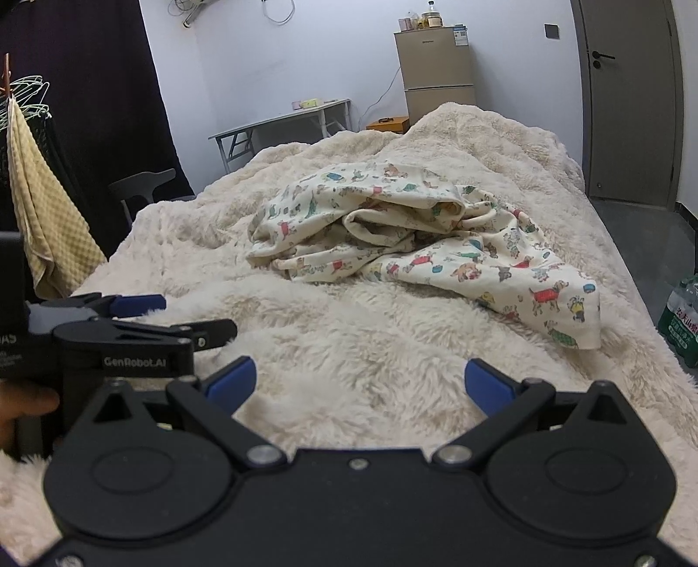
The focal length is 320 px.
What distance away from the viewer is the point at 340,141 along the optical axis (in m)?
1.184

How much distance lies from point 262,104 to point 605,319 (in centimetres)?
255.3

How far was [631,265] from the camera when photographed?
3.500 ft

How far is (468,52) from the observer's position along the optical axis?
46.75 inches

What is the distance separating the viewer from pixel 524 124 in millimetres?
1513

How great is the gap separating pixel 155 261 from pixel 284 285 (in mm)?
665

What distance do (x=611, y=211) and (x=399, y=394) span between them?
1990 mm

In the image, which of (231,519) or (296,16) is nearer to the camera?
(231,519)

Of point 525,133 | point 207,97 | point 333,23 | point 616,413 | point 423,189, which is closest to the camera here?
point 616,413

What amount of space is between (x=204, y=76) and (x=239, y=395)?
297.4 centimetres

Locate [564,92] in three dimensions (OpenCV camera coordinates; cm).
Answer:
(113.5, -107.9, 128.6)

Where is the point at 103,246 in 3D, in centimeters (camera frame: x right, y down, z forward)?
(-131.4, -20.8, 126.4)

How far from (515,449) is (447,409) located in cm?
10.6

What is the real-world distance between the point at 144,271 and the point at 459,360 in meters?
0.807

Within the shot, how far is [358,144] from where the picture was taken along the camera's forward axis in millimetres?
1184

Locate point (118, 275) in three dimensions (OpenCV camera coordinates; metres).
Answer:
(-0.667, -0.030, 0.714)

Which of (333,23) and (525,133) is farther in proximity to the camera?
(333,23)

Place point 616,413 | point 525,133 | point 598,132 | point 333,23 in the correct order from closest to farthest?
1. point 616,413
2. point 525,133
3. point 598,132
4. point 333,23

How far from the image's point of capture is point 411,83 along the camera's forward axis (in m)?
1.386

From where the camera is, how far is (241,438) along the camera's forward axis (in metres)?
0.060

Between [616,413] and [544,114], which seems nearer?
[616,413]

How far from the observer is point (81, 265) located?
3.229ft

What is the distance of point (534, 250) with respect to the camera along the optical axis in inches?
11.12
